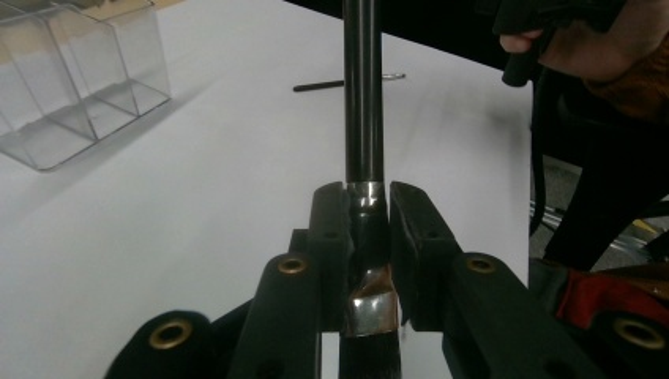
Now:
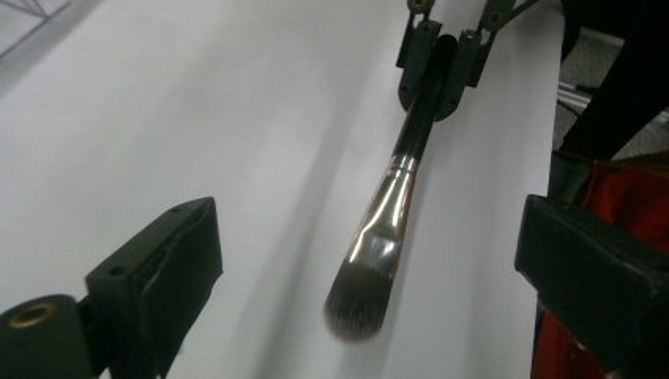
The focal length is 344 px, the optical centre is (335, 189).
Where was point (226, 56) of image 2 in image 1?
[270, 154]
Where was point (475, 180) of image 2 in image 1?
hidden
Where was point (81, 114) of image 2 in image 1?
[153, 187]
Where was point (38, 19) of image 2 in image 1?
[132, 117]
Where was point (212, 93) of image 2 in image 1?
[258, 181]
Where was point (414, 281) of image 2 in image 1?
[420, 346]
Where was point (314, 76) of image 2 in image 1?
[339, 175]
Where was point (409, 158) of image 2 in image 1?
moved
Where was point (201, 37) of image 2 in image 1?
[252, 139]
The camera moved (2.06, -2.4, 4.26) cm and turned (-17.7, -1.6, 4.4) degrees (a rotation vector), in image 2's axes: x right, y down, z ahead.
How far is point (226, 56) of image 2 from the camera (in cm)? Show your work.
Match in image 1: (270, 154)
Lens distortion: small
Corrected for the turn = (270, 154) rotated by (17.7, 1.6, -4.4) degrees = (268, 45)
Disparity in x = 268 − 226 = 42 px
Pixels from centre = 268 − 335 = -67 px
Depth = (focal length × move right − pixels from centre × move ahead) / disparity = (344 × 2.06 − (-67) × 4.26) / 42 = (708.64 − (-285.42)) / 42 = 994.06 / 42 = 23.7 cm
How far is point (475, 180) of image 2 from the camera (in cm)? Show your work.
Match in image 1: hidden, so can't triangulate
Estimated depth ≈ 20.5 cm
